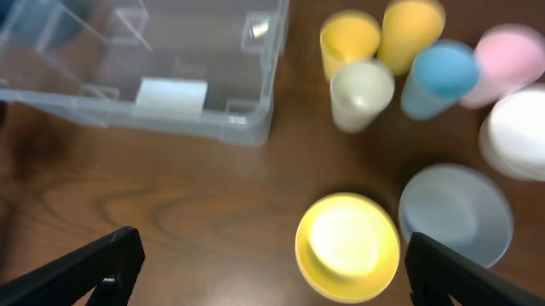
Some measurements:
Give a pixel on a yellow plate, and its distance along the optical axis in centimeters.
[348, 246], 35.9 cm
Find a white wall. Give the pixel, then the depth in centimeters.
I don't see the white wall anywhere in the frame.
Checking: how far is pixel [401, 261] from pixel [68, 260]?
about 37.1 cm
